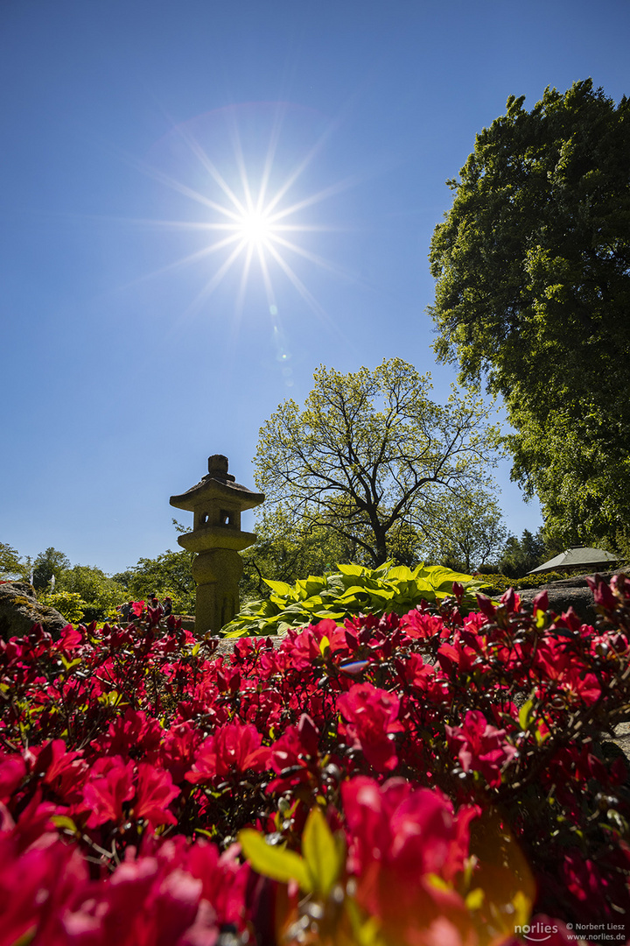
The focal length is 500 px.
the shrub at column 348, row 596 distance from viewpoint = 8.9 feet
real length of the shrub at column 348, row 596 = 4.9 feet
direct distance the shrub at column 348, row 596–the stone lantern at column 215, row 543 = 4.9 feet
